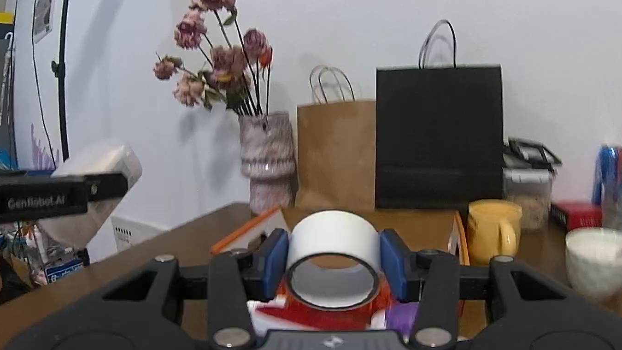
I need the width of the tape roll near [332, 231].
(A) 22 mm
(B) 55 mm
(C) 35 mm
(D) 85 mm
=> C
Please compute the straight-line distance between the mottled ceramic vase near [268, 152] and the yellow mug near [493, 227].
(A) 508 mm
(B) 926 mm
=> A
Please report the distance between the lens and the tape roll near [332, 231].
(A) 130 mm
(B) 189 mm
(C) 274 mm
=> A
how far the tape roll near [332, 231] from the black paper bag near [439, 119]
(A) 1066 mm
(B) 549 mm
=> B
